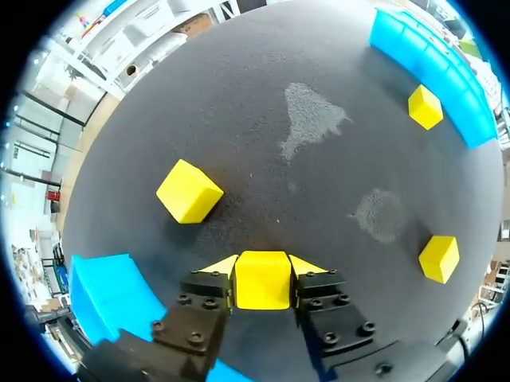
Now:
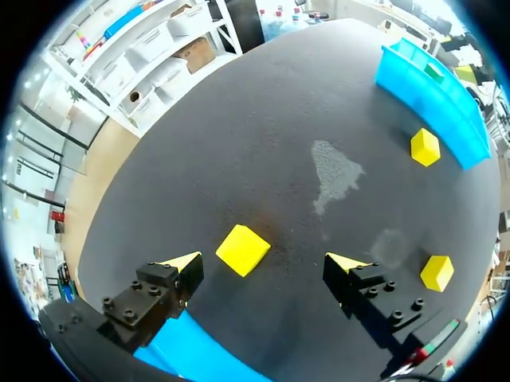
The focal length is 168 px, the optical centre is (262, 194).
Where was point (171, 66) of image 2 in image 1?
[171, 40]
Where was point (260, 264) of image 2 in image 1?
[210, 215]
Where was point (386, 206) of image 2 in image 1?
[377, 161]
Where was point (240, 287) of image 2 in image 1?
[188, 244]
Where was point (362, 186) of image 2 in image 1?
[345, 133]
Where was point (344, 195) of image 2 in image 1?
[321, 139]
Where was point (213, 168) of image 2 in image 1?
[178, 112]
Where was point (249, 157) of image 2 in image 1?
[215, 99]
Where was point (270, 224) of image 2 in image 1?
[226, 167]
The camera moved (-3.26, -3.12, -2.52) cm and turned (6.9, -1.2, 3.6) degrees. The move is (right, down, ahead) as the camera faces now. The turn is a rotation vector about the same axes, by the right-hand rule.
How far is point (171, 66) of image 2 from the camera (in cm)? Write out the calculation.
In image 1: (171, 40)
Lens distortion: too large to triangulate
Depth by eye ≈ 84.7 cm
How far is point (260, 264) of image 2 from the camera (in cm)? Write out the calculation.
In image 1: (210, 215)
Lens distortion: small
With the camera's turn undone = (210, 215) rotated by (-6.9, 1.2, -3.6) degrees = (215, 239)
Parallax in x = 215 − 260 = -45 px
Pixels from centre = 215 − 262 = -47 px
Depth = (focal length × move right − pixels from centre × move ahead) ÷ parallax = (168 × (-3.26) − (-47) × (-2.52)) ÷ (-45) = (-547.68 − 118.44) ÷ (-45) = -666.12 ÷ (-45) = 14.8 cm
